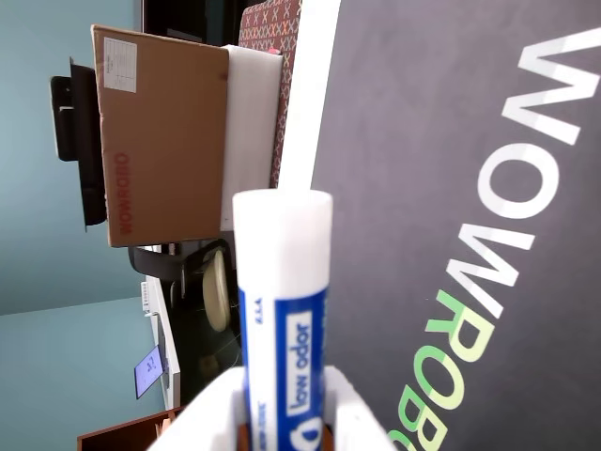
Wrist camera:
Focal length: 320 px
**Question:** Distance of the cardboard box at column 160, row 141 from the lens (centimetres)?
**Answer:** 65.9

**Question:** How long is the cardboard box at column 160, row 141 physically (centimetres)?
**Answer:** 41.1

